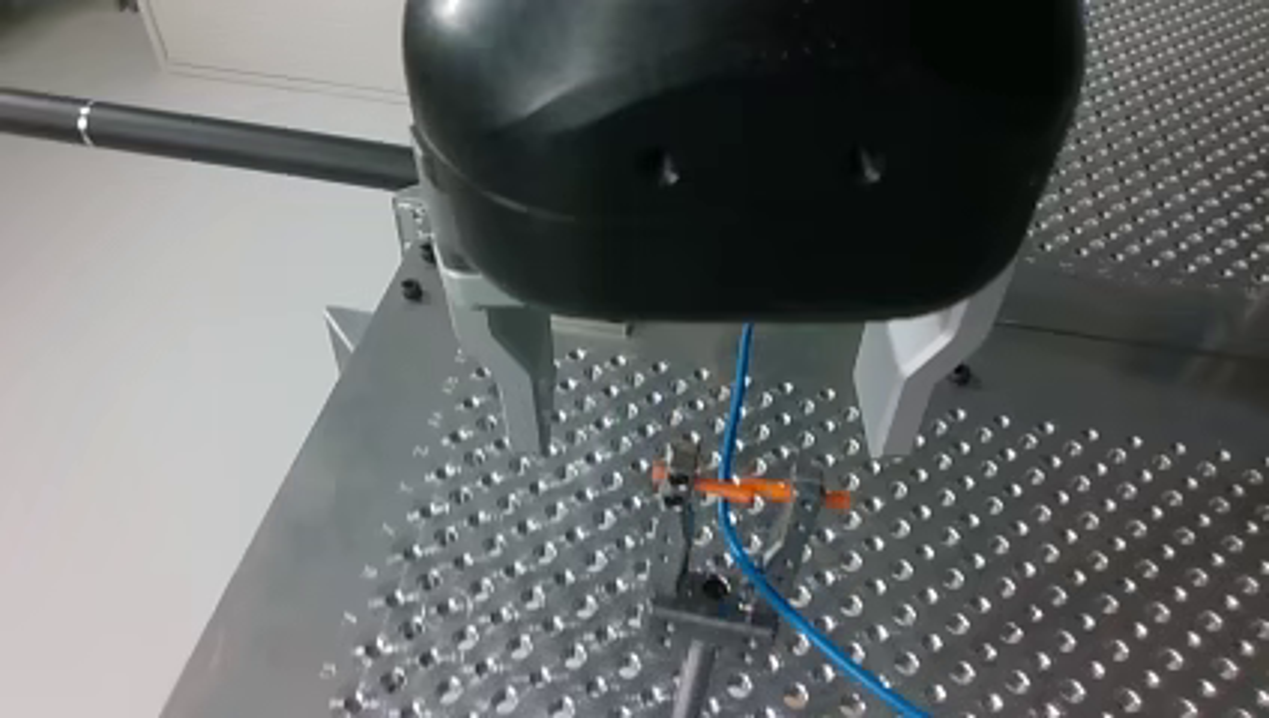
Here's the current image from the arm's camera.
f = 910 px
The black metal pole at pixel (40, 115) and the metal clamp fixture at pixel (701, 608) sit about 61.2 cm from each other.
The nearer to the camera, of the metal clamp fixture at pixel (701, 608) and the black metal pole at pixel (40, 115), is the metal clamp fixture.
